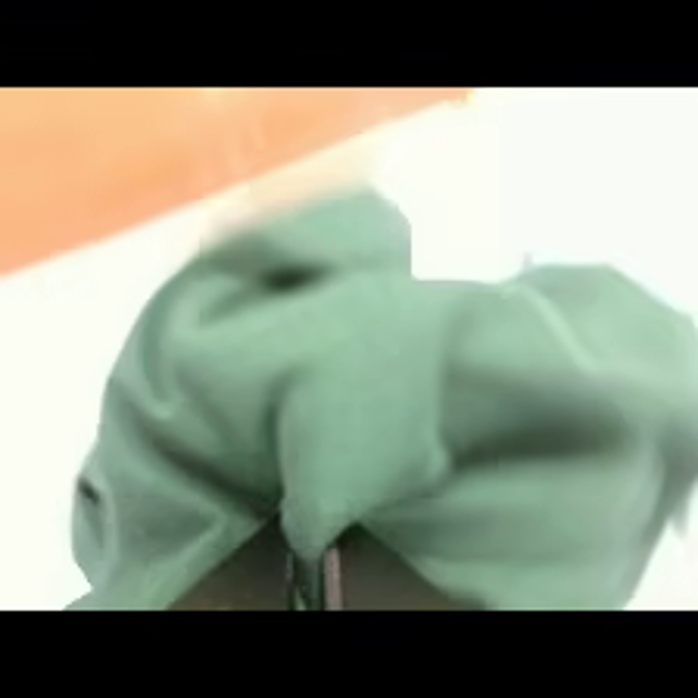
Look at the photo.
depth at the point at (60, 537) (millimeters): 286
